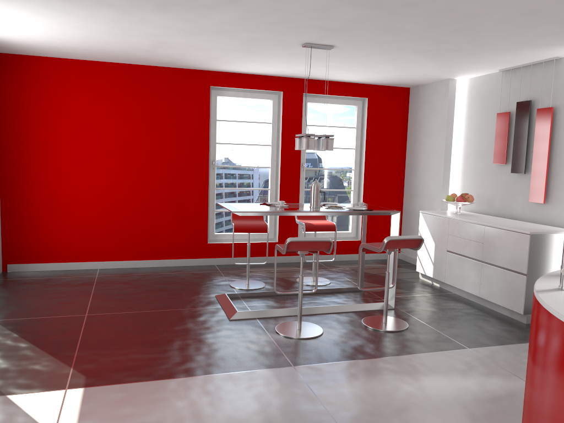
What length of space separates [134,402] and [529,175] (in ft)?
15.2

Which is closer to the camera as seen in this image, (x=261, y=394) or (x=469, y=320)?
(x=261, y=394)

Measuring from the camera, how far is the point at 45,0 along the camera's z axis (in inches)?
144

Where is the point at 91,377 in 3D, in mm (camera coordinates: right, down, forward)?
(-1262, 1098, 3240)

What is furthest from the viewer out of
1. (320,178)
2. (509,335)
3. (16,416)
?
(320,178)

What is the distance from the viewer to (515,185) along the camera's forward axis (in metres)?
5.58

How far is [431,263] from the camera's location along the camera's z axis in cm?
599

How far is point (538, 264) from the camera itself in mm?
4594

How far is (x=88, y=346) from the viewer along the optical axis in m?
3.74

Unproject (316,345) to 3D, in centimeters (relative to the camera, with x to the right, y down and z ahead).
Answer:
(28, 107, 393)

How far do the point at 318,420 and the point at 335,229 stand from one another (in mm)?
3156

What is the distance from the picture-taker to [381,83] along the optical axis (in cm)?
700

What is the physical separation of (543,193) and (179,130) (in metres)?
4.36

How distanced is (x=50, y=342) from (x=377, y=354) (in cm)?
254

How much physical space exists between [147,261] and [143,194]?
0.89 meters

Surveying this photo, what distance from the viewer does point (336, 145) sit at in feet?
23.6

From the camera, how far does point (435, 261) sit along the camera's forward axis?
5.90 m

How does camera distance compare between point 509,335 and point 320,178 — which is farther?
point 320,178

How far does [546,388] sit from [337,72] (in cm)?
488

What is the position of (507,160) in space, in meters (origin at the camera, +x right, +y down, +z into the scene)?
(2.64, -0.60, 5.71)

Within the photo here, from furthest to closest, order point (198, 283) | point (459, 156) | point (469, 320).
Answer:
1. point (459, 156)
2. point (198, 283)
3. point (469, 320)

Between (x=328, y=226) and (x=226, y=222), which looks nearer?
(x=328, y=226)

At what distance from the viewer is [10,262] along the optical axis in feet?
19.6
